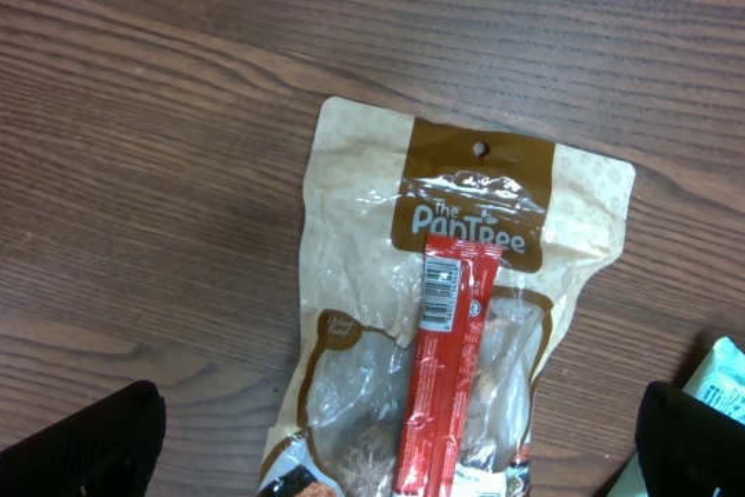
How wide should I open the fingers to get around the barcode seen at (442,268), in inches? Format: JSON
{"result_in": 0.6}
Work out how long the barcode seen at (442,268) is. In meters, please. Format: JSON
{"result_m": 0.033}
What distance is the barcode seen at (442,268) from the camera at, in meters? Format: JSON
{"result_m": 0.197}
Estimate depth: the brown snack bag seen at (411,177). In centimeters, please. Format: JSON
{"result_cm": 20.2}
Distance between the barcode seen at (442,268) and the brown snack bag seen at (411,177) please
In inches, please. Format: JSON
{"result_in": 1.7}
